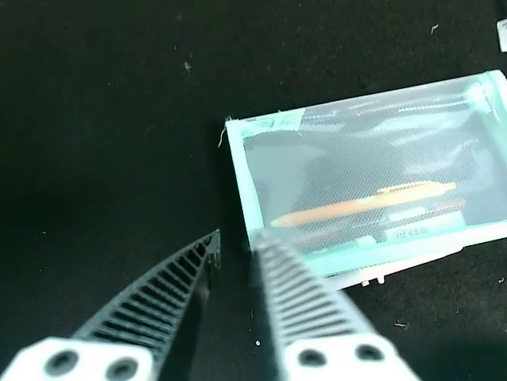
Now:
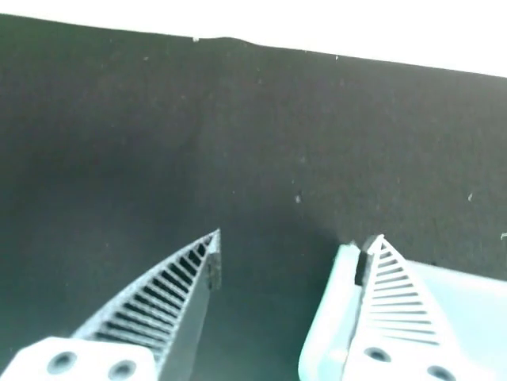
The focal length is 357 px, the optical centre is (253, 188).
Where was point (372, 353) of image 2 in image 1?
on the gripper
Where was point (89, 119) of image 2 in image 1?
out of view
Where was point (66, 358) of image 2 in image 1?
on the gripper
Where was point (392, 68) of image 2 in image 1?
out of view
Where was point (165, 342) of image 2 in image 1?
on the gripper
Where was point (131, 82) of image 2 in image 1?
out of view
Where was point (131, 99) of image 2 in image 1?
out of view
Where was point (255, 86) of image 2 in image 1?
out of view
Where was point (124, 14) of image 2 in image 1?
out of view
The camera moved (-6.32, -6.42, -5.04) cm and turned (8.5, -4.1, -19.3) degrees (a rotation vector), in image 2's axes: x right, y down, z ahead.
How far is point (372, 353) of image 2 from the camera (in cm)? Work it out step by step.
Match in image 1: it moves with the camera, so can't triangulate
Estimated depth ≈ 7.7 cm
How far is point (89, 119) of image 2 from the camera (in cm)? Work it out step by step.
Match in image 1: out of view, so can't triangulate
Estimated depth ≈ 43.8 cm
